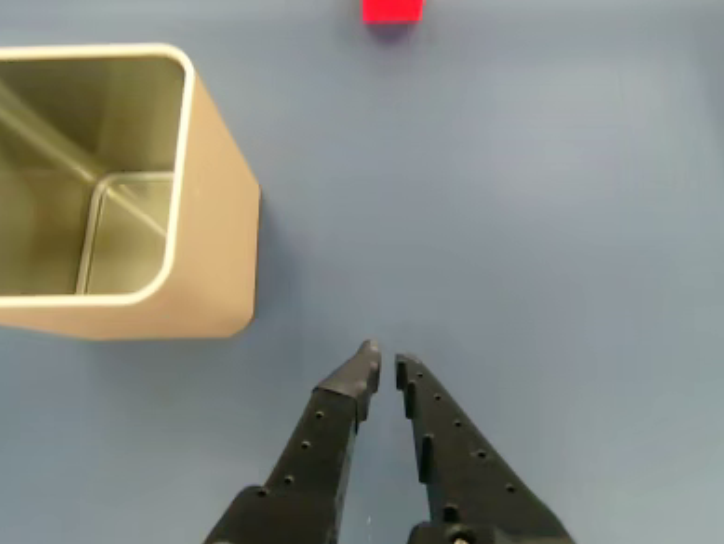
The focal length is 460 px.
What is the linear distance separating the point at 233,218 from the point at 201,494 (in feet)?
0.337

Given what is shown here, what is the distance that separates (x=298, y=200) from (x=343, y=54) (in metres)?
0.074

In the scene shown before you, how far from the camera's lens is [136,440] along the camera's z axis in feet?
0.581

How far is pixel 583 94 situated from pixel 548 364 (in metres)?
0.122

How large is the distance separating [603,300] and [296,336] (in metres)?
0.125

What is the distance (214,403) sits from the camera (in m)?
0.180

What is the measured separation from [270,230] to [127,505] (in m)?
0.117

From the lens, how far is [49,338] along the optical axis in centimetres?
18.5

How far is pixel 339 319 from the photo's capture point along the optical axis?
187 mm

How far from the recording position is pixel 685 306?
0.185 metres

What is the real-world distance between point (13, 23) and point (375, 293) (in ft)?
0.701

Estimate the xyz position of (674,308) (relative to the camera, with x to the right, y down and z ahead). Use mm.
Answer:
(126, 15, 185)

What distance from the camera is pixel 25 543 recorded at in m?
0.170

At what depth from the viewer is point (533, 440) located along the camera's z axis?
0.574 feet

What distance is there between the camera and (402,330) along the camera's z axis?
0.185 metres

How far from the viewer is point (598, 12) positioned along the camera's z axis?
212 mm

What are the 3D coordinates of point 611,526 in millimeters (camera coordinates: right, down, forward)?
(90, 92, 168)

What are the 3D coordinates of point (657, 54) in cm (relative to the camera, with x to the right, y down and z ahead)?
(13.7, -10.0, 20.8)
